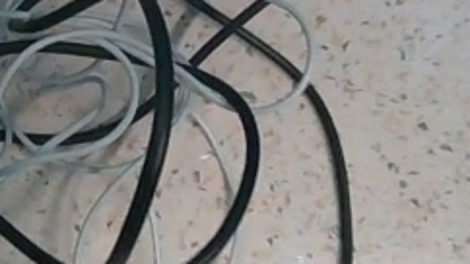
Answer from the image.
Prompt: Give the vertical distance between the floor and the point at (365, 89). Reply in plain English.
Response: Measured up from the floor, the point at (365, 89) is at 0.0 cm.

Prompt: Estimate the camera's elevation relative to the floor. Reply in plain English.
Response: The camera is 21.5 cm above the floor.

